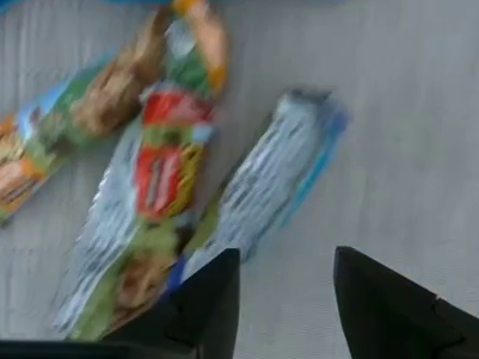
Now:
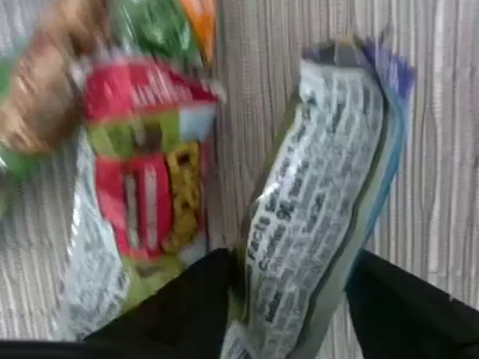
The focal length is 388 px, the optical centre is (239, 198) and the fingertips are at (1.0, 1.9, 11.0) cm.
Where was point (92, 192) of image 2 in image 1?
[130, 167]
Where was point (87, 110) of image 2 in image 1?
[140, 116]
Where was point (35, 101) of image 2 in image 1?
[103, 104]
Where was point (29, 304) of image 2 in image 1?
[51, 243]
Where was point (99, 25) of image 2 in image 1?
[154, 67]
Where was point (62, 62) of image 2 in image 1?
[128, 84]
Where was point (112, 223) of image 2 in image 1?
[137, 190]
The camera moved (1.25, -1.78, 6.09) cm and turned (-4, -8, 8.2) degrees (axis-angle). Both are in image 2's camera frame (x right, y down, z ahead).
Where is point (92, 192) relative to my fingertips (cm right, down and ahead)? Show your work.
In image 1: (130, 167)
Lens distortion: small
With the camera's turn undone = (130, 167) rotated by (4, 8, -8.2) degrees = (181, 153)
Disparity in x = 181 - 92 = 89 px
Pixels from centre = 181 - 239 = -58 px
Depth = (focal length * move right - pixels from centre * move ahead) / disparity = (388 * 1.25 - (-58) * 6.09) / 89 = (485 - (-353.22)) / 89 = 838.22 / 89 = 9.4 cm
Right of the camera = (x - centre x) * depth / focal length = (92 - 239) * 9.4 / 388 = -3.6 cm
Down from the camera = (y - centre y) * depth / focal length = (192 - 198) * 9.4 / 388 = -0.1 cm
From the fingertips = (right, down, depth) - fingertips = (-3.6, -0.1, 9.4) - (1.0, 1.9, 11.0) = (-4.6, -2.0, -1.6) cm
Between the fingers? no
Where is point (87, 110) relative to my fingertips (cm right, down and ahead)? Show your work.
In image 1: (140, 116)
Lens distortion: small
With the camera's turn undone = (140, 116) rotated by (4, 8, -8.2) degrees = (182, 101)
Disparity in x = 182 - 87 = 95 px
Pixels from centre = 182 - 239 = -57 px
Depth = (focal length * move right - pixels from centre * move ahead) / disparity = (388 * 1.25 - (-57) * 6.09) / 95 = (485 - (-347.13)) / 95 = 832.13 / 95 = 8.8 cm
Right of the camera = (x - centre x) * depth / focal length = (87 - 239) * 8.8 / 388 = -3.4 cm
Down from the camera = (y - centre y) * depth / focal length = (110 - 198) * 8.8 / 388 = -2.0 cm
From the fingertips = (right, down, depth) - fingertips = (-3.4, -2.0, 8.8) - (1.0, 1.9, 11.0) = (-4.4, -3.9, -2.2) cm
Between the fingers? no
